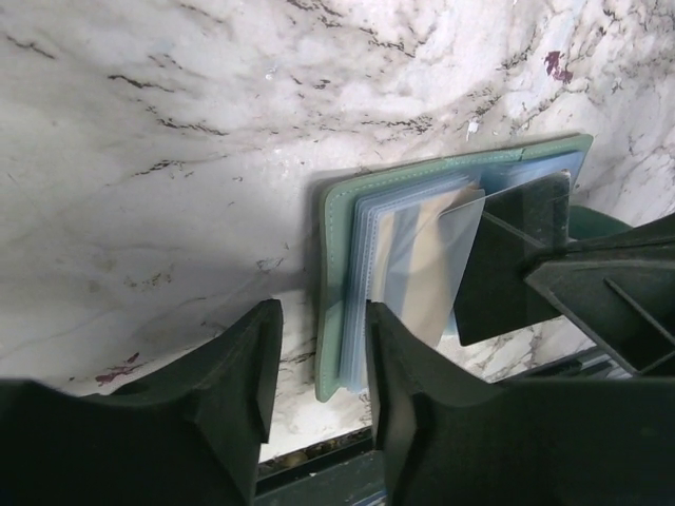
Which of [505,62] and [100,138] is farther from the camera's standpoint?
[505,62]

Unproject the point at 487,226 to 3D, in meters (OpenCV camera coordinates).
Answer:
(0.061, -0.013, 0.172)

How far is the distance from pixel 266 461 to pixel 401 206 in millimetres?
147

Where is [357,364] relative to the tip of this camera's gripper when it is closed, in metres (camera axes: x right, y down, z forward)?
(0.013, 0.026, 0.026)

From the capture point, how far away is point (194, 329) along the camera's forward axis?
0.139m

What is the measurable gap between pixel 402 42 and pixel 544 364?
0.347 m

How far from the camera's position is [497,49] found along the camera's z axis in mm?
149

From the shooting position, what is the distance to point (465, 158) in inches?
6.60

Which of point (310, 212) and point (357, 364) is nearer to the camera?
point (310, 212)

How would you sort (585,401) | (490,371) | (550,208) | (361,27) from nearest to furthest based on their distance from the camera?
(585,401) → (361,27) → (550,208) → (490,371)

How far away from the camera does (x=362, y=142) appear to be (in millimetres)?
137

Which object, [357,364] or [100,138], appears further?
[357,364]

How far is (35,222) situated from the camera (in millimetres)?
97

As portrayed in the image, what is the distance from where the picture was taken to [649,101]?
0.233 m

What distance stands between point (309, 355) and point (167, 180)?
3.96 inches

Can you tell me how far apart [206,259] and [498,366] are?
0.263 m

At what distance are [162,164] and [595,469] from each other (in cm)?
10.7

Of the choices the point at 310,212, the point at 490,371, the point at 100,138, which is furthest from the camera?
the point at 490,371

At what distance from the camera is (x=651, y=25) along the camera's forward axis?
0.196 m

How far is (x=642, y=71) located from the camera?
0.212m

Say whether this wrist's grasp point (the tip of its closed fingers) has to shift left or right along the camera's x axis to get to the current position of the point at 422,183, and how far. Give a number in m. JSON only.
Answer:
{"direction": "right", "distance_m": 0.037}

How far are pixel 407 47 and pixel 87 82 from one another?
0.295ft

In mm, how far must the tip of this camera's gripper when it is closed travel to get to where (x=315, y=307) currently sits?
17

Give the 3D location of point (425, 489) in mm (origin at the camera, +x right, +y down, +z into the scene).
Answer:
(14, 38, 67)

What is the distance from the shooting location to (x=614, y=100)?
21.2cm

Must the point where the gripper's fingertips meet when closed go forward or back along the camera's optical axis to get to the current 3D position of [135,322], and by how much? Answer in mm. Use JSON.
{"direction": "back", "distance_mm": 24}

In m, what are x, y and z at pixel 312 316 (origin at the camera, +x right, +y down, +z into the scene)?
(-0.012, 0.024, 0.168)
